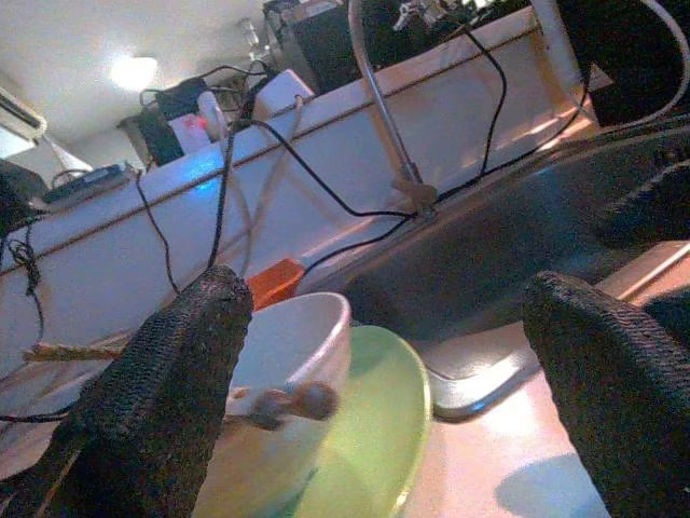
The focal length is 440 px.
<question>How far from the camera would you say the spot at pixel column 539, row 176 is?
[A] 114.7 centimetres [B] 64.2 centimetres</question>
<answer>[B]</answer>
<question>camera to the spot at pixel column 541, row 31 distance pls
[A] 35.8 centimetres [B] 134.9 centimetres [C] 18.5 centimetres [D] 69.5 centimetres</question>
<answer>[D]</answer>
<question>Which is the far one, the spot at pixel column 535, row 138 or the spot at pixel column 30, row 181?
[A] the spot at pixel column 535, row 138 [B] the spot at pixel column 30, row 181</question>
<answer>[A]</answer>
<question>What is the Euclidean distance between the spot at pixel column 535, row 138 and the spot at pixel column 541, row 31?
[A] 65.6 centimetres [B] 17.1 centimetres [C] 8.7 centimetres [D] 33.5 centimetres</question>
<answer>[B]</answer>
<question>What's the z-distance of the spot at pixel column 154, row 172 from the camera?
[A] 56.5 centimetres [B] 29.8 centimetres</question>
<answer>[A]</answer>
<question>Tell me how far into the scene the spot at pixel column 374, row 264 sits, measured from the camera.
[A] 58.8 centimetres [B] 38.3 centimetres</question>
<answer>[A]</answer>
<question>How far is the spot at pixel column 287, row 127 from me, looking through this camera?
[A] 41.9 centimetres [B] 60.8 centimetres</question>
<answer>[B]</answer>
